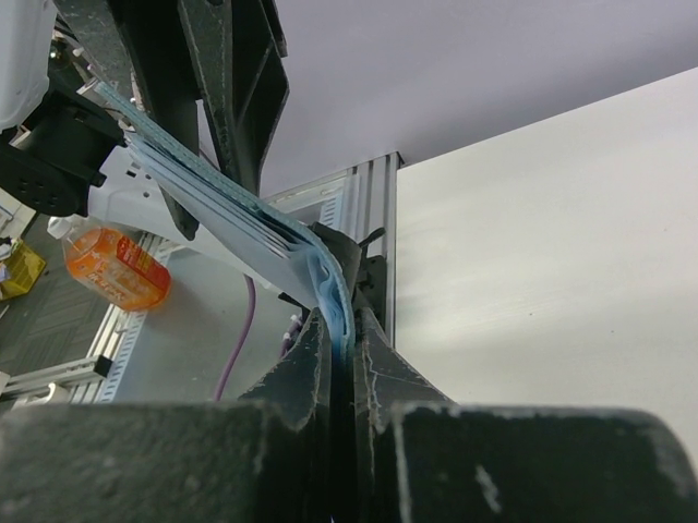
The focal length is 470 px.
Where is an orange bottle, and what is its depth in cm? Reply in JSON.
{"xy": [112, 267], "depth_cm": 73.0}
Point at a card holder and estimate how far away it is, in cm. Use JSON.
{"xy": [240, 213], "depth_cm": 12.4}
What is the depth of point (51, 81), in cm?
38.2
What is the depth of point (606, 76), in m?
0.625
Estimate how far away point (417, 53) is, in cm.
62.6
